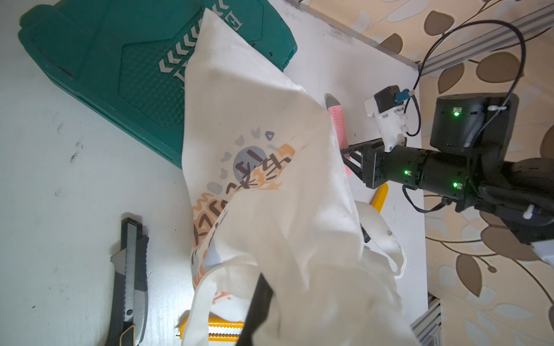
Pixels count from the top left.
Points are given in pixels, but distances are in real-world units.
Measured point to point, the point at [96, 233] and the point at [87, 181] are 54 millimetres apart.
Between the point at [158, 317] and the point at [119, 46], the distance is 283 millimetres.
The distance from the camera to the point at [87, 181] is 207 millimetres.
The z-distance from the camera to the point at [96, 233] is 210 millimetres.
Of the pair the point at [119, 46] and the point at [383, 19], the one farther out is the point at [383, 19].
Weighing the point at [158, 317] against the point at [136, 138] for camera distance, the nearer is the point at [136, 138].
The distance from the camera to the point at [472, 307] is 573 millimetres.
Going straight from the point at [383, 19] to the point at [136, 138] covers 548 millimetres.
